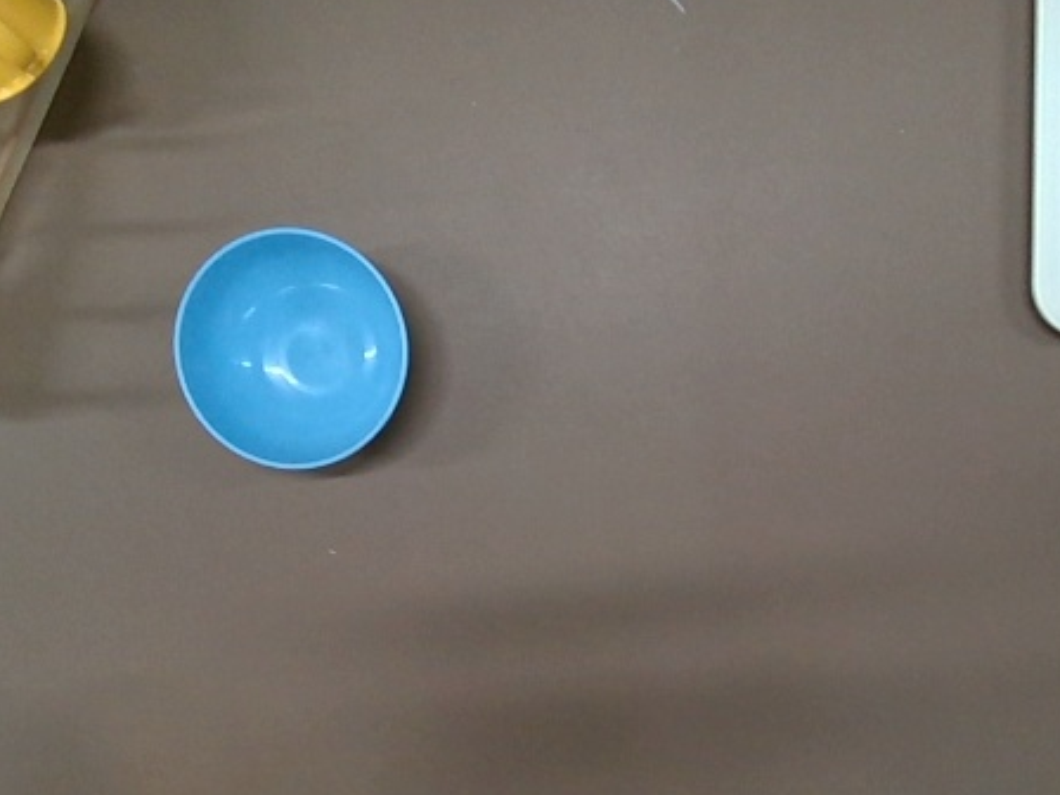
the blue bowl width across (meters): 0.129
